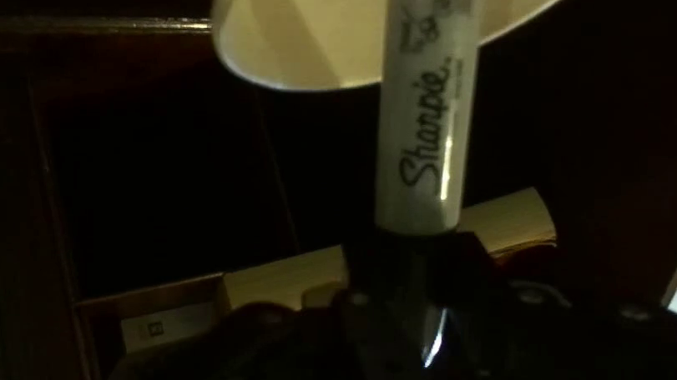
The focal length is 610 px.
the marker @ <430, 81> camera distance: 14.0 cm
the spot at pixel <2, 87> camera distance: 29.5 cm
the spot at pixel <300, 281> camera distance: 32.3 cm
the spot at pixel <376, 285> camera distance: 14.0 cm
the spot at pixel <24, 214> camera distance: 28.2 cm
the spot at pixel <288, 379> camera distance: 11.8 cm
